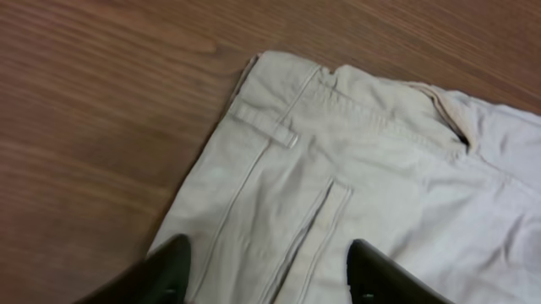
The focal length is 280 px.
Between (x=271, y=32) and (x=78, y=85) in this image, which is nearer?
(x=78, y=85)

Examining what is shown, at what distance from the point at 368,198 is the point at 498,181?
0.123m

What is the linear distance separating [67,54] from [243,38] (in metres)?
0.131

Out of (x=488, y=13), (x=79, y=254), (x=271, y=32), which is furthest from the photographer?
(x=488, y=13)

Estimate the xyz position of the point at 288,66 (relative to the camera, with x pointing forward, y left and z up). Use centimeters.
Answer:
(22.8, -1.4, 7.2)

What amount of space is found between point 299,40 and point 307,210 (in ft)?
0.479

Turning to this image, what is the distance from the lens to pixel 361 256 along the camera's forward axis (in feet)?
0.267

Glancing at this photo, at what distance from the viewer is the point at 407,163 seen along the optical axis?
0.223 meters

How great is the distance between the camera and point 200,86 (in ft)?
0.713

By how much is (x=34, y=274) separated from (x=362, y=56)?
305 millimetres

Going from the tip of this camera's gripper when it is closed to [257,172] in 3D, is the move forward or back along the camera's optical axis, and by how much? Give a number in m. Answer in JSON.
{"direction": "forward", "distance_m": 0.114}

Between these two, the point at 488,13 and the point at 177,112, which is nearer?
the point at 177,112

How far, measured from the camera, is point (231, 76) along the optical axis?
0.224 metres

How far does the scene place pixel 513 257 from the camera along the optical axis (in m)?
0.239

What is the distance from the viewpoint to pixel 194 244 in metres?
0.205

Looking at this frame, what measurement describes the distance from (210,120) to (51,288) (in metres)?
0.157

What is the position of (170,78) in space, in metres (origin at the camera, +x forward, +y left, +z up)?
(0.212, 0.078, 0.058)

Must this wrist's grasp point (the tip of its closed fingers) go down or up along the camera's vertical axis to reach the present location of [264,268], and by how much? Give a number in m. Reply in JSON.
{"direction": "down", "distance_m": 0.057}

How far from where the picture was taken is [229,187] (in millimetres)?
207

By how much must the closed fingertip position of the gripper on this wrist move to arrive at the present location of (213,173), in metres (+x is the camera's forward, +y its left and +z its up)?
(0.110, 0.042, 0.018)

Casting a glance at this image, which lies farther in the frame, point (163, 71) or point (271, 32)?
point (271, 32)

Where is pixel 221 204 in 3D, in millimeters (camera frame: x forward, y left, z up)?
(206, 37, -39)

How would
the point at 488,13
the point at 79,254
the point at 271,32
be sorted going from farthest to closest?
1. the point at 488,13
2. the point at 271,32
3. the point at 79,254

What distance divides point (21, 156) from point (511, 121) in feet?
1.318

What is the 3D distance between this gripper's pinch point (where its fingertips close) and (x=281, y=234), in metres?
0.116

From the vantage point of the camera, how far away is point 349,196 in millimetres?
215

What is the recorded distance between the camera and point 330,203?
8.41 inches
